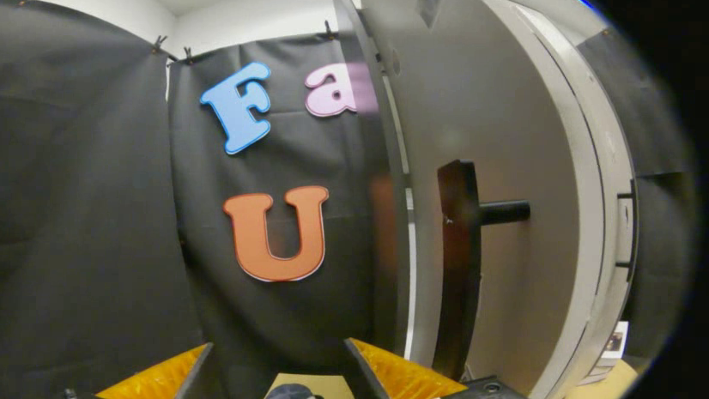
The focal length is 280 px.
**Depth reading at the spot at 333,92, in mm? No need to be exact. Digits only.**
800

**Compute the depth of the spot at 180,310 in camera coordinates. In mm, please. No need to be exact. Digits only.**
623

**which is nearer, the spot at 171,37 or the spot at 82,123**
spot at 82,123

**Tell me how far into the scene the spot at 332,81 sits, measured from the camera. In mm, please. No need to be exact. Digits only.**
809

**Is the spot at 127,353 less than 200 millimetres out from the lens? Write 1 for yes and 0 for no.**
0

